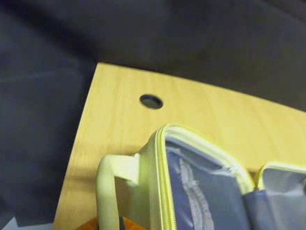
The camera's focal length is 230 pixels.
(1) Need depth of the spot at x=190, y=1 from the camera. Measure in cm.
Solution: 47.4
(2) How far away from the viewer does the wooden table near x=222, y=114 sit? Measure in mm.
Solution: 611
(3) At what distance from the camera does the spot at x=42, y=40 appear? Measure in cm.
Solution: 50.1
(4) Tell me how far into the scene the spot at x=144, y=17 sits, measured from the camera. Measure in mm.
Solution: 503
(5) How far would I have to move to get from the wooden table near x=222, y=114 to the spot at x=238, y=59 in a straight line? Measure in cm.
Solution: 18.7
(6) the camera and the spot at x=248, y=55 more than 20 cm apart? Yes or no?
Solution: Yes
